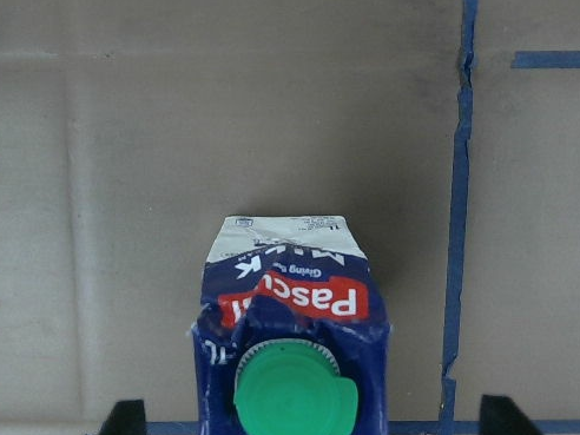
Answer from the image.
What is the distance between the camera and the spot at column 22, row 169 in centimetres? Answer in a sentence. The z-distance from the camera to the spot at column 22, row 169 is 32.5 cm.
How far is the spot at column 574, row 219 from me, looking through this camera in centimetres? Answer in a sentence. The spot at column 574, row 219 has a depth from the camera of 34.4 cm.
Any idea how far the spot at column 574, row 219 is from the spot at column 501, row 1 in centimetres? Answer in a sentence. Taking depth into account, the spot at column 574, row 219 and the spot at column 501, row 1 are 13.9 cm apart.
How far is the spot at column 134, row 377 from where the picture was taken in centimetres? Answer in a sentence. The range from the camera to the spot at column 134, row 377 is 35.0 cm.
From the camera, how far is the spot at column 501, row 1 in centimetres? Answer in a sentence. From the viewpoint of this photo, the spot at column 501, row 1 is 32.0 cm away.
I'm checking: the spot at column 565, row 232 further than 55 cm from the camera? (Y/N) N.
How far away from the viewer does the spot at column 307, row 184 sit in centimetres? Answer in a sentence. The camera sees the spot at column 307, row 184 at a depth of 33.4 cm.
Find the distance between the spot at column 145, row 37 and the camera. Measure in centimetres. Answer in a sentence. From the lens, the spot at column 145, row 37 is about 31.6 cm away.
